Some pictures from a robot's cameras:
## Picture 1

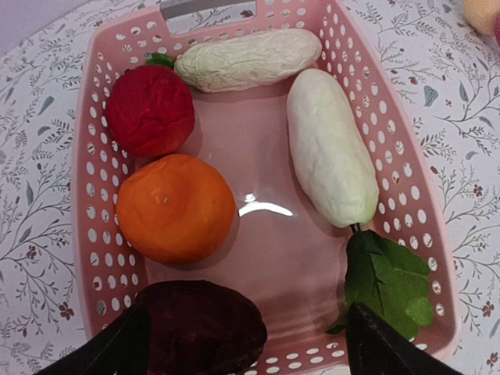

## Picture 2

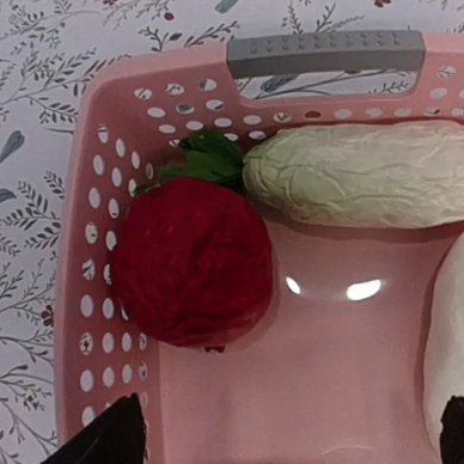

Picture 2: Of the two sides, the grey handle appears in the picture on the right.
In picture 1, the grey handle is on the left.
